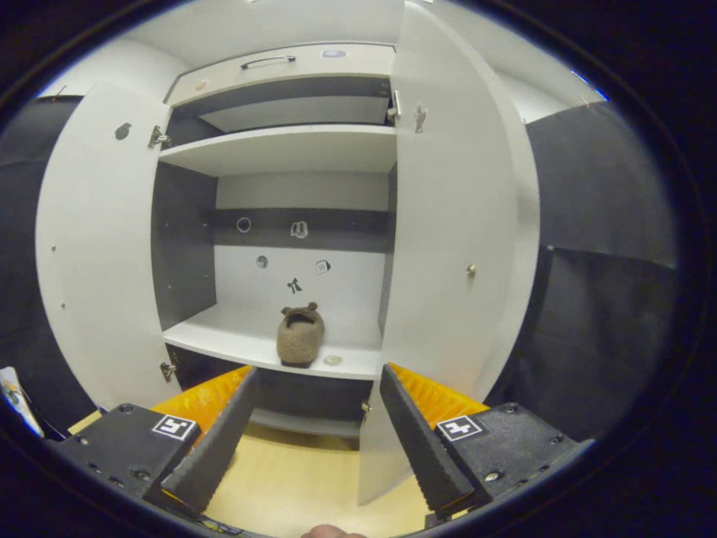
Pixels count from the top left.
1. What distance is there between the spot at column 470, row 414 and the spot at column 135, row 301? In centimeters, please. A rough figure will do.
52 cm
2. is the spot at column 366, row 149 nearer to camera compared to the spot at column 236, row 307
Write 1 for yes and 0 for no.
1
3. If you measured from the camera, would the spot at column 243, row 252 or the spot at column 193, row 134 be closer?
the spot at column 193, row 134
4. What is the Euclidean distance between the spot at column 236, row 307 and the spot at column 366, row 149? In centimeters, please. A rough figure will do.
60 cm
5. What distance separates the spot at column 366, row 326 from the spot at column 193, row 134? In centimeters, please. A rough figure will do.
74 cm
